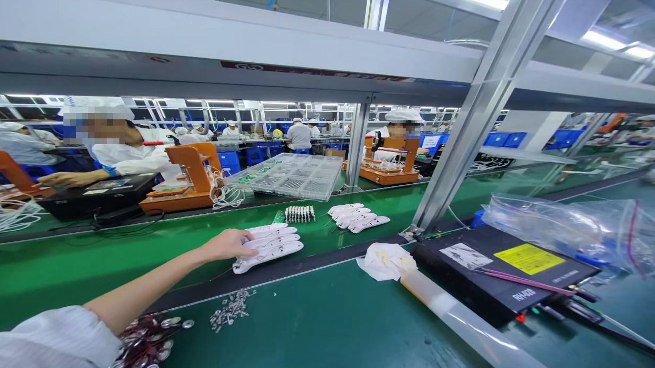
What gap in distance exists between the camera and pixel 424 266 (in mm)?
361

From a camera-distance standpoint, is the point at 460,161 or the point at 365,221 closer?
the point at 460,161

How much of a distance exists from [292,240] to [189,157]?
1.607ft

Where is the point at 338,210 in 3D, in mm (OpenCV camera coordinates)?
(33, 120, 564)

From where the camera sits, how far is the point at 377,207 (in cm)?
106.3

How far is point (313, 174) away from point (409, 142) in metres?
0.484

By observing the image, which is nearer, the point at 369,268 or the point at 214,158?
the point at 369,268

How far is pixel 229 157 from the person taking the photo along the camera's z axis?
8.719 feet

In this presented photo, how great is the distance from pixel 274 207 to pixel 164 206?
399 millimetres

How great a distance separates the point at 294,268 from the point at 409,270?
0.220m

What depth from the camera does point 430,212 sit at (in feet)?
1.364

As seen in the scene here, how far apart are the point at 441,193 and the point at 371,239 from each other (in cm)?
22.3

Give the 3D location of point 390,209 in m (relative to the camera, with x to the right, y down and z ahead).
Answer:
(0.384, 0.207, 1.064)

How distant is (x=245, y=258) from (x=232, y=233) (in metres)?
0.075

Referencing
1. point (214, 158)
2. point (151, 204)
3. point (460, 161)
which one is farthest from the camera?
point (214, 158)

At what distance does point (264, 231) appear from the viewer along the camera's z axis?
415mm

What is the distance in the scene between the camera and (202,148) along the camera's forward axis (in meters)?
0.754

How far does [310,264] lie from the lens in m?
0.345

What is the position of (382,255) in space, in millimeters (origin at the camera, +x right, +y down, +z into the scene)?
(114, 203, 363)

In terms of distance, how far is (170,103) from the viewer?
2.500 meters

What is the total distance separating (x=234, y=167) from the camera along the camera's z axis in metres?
2.585

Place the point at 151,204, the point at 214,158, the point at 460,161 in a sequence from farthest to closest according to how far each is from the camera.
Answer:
1. the point at 214,158
2. the point at 151,204
3. the point at 460,161
